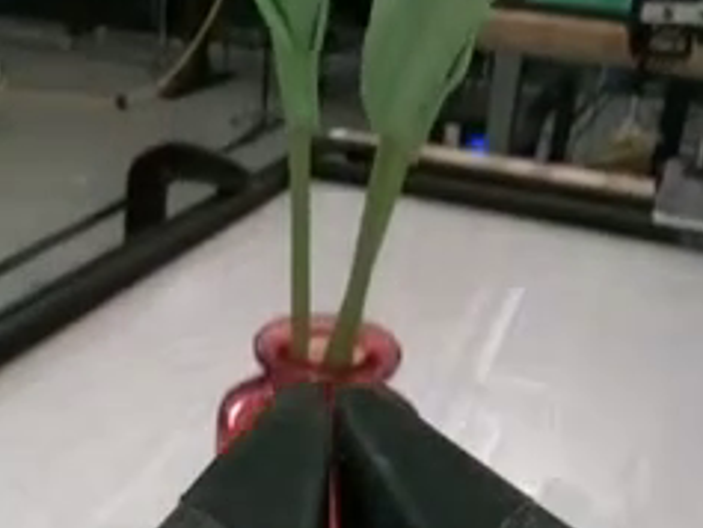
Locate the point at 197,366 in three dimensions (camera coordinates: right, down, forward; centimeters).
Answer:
(-8.1, 5.3, 49.5)

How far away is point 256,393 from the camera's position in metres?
0.231

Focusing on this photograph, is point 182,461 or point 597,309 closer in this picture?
point 182,461

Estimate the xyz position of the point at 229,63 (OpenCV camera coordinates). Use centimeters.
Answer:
(-66.1, -106.8, 508.5)

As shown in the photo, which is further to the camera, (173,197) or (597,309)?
(173,197)

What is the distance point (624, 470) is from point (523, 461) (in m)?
0.046

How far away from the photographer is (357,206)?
29.88 inches

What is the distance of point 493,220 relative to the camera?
76.2cm

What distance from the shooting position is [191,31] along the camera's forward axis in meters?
5.029

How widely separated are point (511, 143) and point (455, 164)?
56.51 inches

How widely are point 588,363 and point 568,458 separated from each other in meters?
0.106

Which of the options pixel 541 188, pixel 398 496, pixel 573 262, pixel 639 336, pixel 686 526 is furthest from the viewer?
pixel 541 188

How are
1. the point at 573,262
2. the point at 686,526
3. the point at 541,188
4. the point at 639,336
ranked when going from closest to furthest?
the point at 686,526 < the point at 639,336 < the point at 573,262 < the point at 541,188

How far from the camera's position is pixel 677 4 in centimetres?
58.6

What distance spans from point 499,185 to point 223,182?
23.8cm

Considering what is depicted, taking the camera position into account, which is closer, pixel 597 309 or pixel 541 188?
pixel 597 309

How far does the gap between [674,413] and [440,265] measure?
0.664 ft

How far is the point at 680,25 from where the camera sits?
1.927 feet

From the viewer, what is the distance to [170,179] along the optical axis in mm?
732

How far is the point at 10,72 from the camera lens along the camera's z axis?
478.7 centimetres

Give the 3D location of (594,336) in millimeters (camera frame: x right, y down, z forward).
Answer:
(140, 43, 583)

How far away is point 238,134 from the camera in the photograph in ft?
13.537

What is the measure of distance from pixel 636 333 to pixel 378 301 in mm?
152
